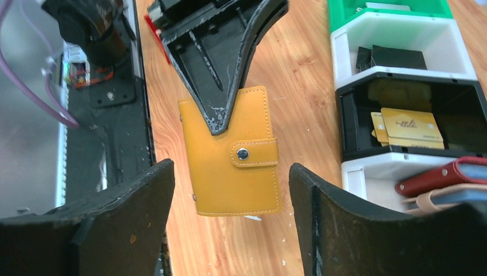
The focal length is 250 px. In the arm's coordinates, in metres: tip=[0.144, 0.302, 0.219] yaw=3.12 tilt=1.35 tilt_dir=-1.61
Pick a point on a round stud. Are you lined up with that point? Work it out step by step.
Round stud: pixel (243, 154)
Where the gripper would land if it went straight down: (231, 192)
Gap right in the image ≈ 0.009 m
Gap up in the image ≈ 0.025 m
Image right, in the arm's axes = (cos(yaw), sin(yaw)) = (cos(3.12), sin(3.12)) = (-1.000, 0.022)
Image up, in the arm's axes = (-sin(yaw), cos(yaw)) = (-0.022, -1.000)
Move = gap right × image right + gap up × image up = 0.009 × (-1.000, 0.022) + 0.025 × (-0.022, -1.000) = (-0.010, -0.025) m
Goal = tip + move = (0.144, 0.302) + (-0.010, -0.025) = (0.134, 0.277) m
Distance to move = √((-0.010)² + (-0.025)²) = 0.027 m
Lined up (within 0.02 m)? 0.027 ≥ 0.02, so no
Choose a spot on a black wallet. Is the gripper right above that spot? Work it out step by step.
Black wallet: pixel (396, 56)
Where the gripper would land if it went straight down: (231, 192)
Gap right in the image ≈ 0.282 m
Gap up in the image ≈ 0.265 m
Image right, in the arm's axes = (cos(yaw), sin(yaw)) = (cos(3.12), sin(3.12)) = (-1.000, 0.022)
Image up, in the arm's axes = (-sin(yaw), cos(yaw)) = (-0.022, -1.000)
Move = gap right × image right + gap up × image up = 0.282 × (-1.000, 0.022) + 0.265 × (-0.022, -1.000) = (-0.288, -0.259) m
Goal = tip + move = (0.144, 0.302) + (-0.288, -0.259) = (-0.144, 0.043) m
Distance to move = √((-0.288)² + (-0.259)²) = 0.387 m
Lined up (within 0.02 m)? 0.387 ≥ 0.02, so no
